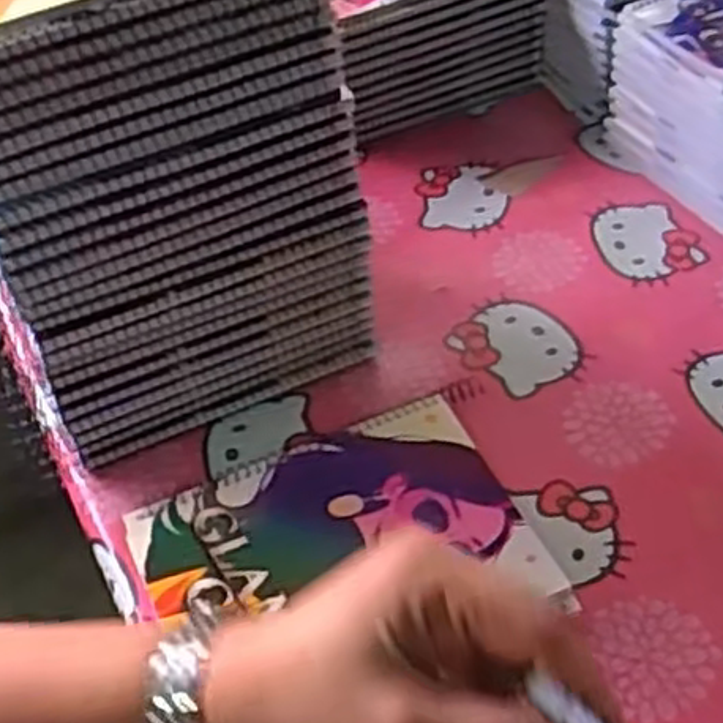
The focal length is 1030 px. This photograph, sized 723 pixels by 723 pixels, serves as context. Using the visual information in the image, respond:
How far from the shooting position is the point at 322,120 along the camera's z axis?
0.55m

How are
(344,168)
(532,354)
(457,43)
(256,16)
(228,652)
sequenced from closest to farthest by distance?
(228,652)
(256,16)
(344,168)
(532,354)
(457,43)

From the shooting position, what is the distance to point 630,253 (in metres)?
0.72

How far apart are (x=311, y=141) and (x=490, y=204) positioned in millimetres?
251

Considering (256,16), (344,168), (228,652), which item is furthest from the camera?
(344,168)

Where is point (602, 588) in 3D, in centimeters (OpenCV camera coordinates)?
(12.7, 11.9, 54.7)

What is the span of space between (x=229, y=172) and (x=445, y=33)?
1.172 feet

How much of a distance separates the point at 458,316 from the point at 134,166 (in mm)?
265

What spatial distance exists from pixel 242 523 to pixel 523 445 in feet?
0.57

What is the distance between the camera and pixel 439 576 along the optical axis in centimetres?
30.5

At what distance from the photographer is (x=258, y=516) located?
56.9cm

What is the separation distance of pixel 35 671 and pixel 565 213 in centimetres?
53.3

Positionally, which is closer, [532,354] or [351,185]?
[351,185]

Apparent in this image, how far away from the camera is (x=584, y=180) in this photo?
786mm

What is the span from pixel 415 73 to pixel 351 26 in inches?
3.22

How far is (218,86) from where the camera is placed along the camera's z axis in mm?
506

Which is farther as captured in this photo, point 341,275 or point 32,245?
point 341,275

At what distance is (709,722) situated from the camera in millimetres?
494

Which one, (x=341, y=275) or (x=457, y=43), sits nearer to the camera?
(x=341, y=275)

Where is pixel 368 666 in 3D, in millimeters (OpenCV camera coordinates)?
(2, 89, 304)

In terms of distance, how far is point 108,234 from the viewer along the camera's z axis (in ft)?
1.72

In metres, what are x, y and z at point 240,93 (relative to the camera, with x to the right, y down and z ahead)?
(-0.061, -0.136, 0.516)

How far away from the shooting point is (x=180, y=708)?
325mm
